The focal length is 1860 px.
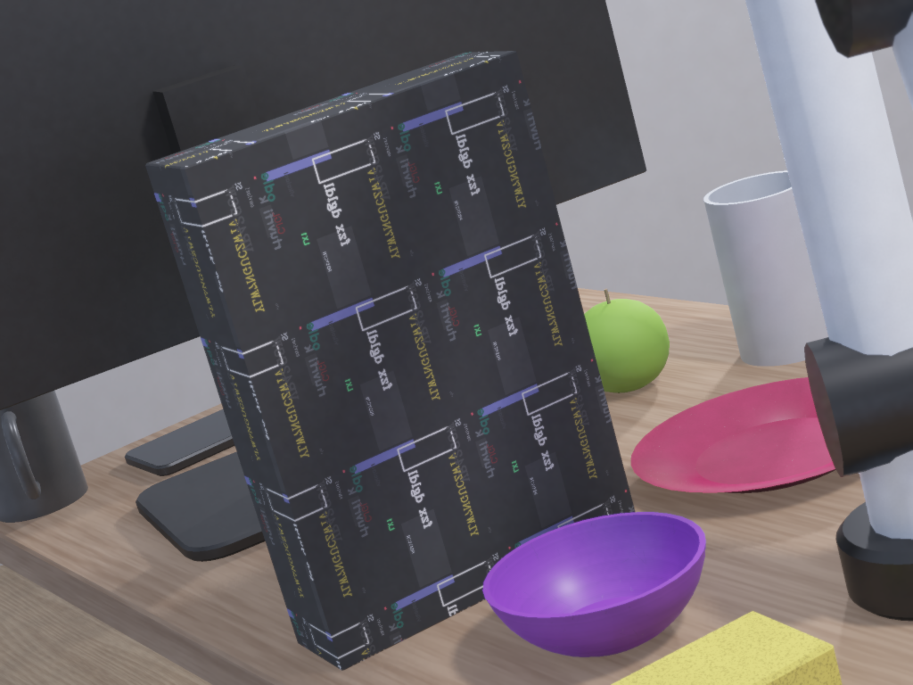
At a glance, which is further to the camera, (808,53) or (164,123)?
(164,123)

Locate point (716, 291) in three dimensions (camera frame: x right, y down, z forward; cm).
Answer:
(51.1, -10.1, 366.0)

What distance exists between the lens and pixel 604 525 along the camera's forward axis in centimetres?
96.0

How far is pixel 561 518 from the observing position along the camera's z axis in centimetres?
101.5

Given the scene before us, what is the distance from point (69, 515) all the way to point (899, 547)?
0.68 m

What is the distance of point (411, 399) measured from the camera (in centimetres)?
96.1

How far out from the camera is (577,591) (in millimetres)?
952

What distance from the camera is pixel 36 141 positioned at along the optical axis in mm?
1154

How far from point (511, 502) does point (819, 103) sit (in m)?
0.29

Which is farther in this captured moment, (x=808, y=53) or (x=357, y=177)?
(x=357, y=177)

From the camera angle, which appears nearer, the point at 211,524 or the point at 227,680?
the point at 227,680

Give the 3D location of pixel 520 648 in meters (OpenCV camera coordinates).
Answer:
(0.032, 0.153, 0.930)

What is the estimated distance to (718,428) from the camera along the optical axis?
112.6 cm

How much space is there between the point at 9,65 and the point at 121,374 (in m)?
2.49

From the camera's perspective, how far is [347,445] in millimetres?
946

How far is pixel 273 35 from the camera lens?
3.952 ft

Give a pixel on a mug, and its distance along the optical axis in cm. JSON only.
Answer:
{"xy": [765, 268], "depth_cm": 120.8}

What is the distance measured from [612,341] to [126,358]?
31.7 centimetres
